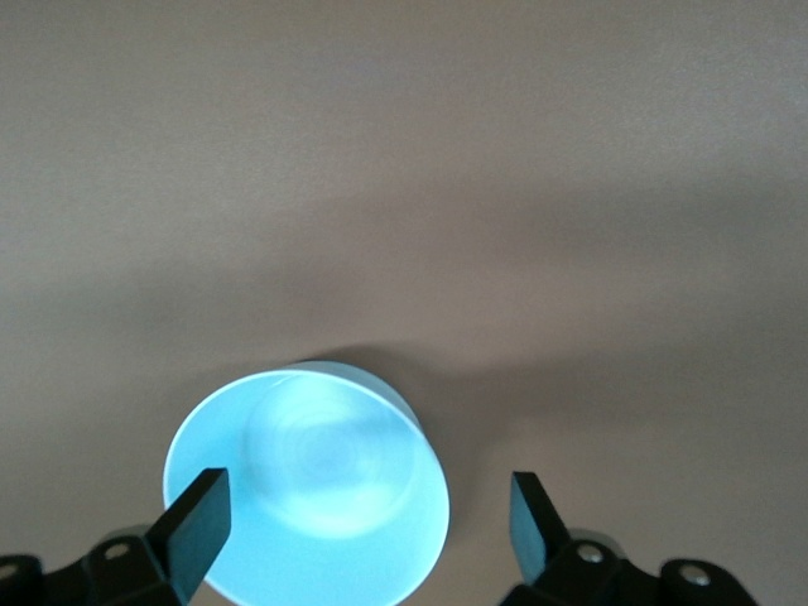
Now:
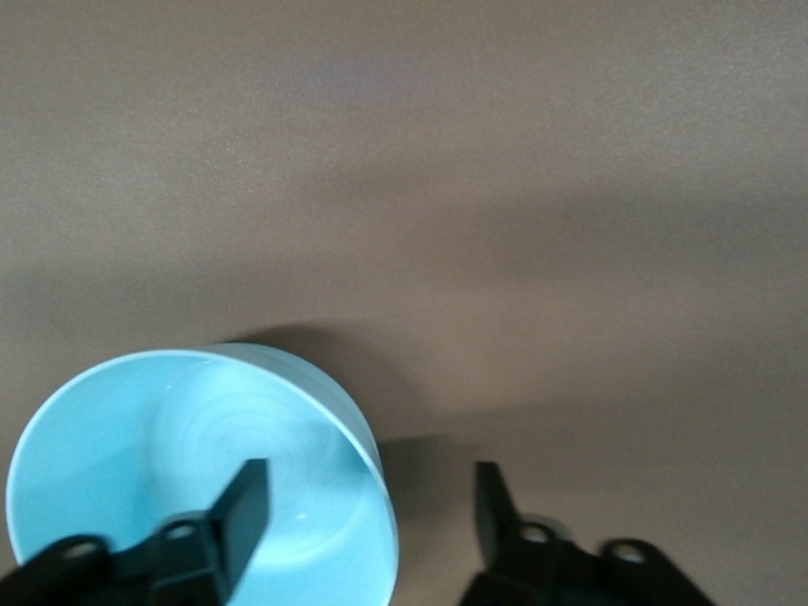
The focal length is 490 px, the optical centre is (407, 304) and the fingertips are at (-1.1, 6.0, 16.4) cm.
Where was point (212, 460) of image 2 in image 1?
[295, 451]
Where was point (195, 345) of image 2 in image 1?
[276, 364]
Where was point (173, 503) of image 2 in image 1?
[265, 486]
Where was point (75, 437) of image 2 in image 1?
[201, 441]
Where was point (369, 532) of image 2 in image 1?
[422, 496]
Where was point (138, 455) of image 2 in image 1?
[239, 452]
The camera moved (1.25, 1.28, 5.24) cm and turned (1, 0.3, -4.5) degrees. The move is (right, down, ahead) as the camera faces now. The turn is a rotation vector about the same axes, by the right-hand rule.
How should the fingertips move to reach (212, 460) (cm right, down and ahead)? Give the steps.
Same point in image 1: (295, 451)
Lens distortion: small
Corrected for the turn = (295, 451) rotated by (-1, -0.3, 4.5) degrees = (280, 451)
Disparity in x = 280 - 212 = 68 px
Pixels from centre = 280 - 407 = -127 px
Depth = (focal length × move right - pixels from centre × move ahead) / disparity = (490 × 1.25 - (-127) × 5.24) / 68 = (612.5 - (-665.48)) / 68 = 1277.98 / 68 = 18.8 cm
Right of the camera = (x - centre x) × depth / focal length = (212 - 407) × 18.8 / 490 = -7.5 cm
Down from the camera = (y - centre y) × depth / focal length = (460 - 304) × 18.8 / 490 = 6.0 cm
From the fingertips = (right, down, depth) - fingertips = (-7.5, 6.0, 18.8) - (-1.1, 6.0, 16.4) = (-6.4, 0.0, 2.4) cm
Is that point where the fingertips would close? no
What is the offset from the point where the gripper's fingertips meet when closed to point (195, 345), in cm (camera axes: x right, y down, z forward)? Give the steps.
Same point in image 1: (276, 364)
Lens distortion: small
Corrected for the turn = (276, 364) rotated by (-1, -0.3, 4.5) degrees = (268, 362)
Disparity in x = 268 - 195 = 73 px
Pixels from centre = 268 - 407 = -139 px
Depth = (focal length × move right - pixels from centre × move ahead) / disparity = (490 × 1.25 - (-139) × 5.24) / 73 = (612.5 - (-728.36)) / 73 = 1340.86 / 73 = 18.4 cm
Right of the camera = (x - centre x) × depth / focal length = (195 - 407) × 18.4 / 490 = -8.0 cm
Down from the camera = (y - centre y) × depth / focal length = (345 - 304) × 18.4 / 490 = 1.5 cm
From the fingertips = (right, down, depth) - fingertips = (-8.0, 1.5, 18.4) - (-1.1, 6.0, 16.4) = (-6.9, -4.5, 2.0) cm
Is that point where the fingertips would close? no
